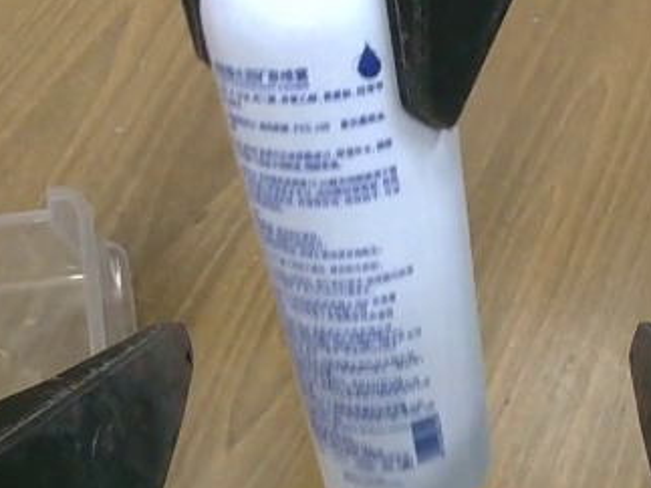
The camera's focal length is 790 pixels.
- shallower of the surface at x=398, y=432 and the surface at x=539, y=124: surface at x=398, y=432
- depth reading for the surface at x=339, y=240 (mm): 143
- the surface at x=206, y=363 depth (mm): 323
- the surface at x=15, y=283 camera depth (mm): 333
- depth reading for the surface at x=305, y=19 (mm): 125
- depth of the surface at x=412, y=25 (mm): 123
